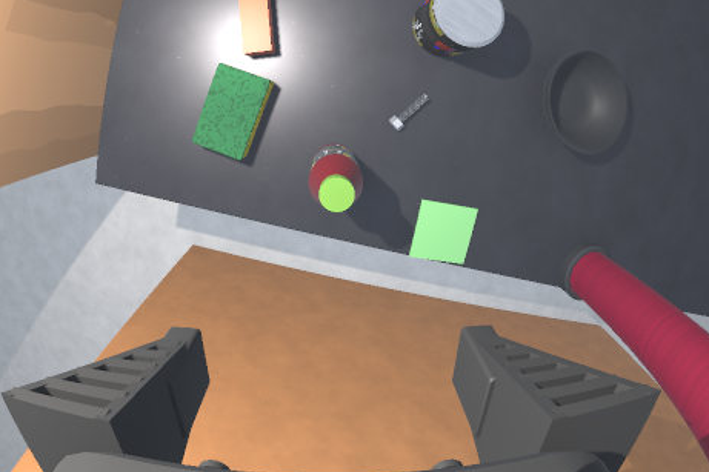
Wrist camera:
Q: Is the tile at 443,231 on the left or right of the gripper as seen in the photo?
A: Right.
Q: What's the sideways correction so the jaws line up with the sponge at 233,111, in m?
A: Left by 0.11 m.
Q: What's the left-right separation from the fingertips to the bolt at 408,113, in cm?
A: Right by 9 cm.
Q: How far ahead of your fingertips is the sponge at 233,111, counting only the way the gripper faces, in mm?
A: 359 mm.
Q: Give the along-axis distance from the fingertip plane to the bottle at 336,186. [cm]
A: 24 cm.
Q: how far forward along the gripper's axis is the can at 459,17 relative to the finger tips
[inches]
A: 11 in.
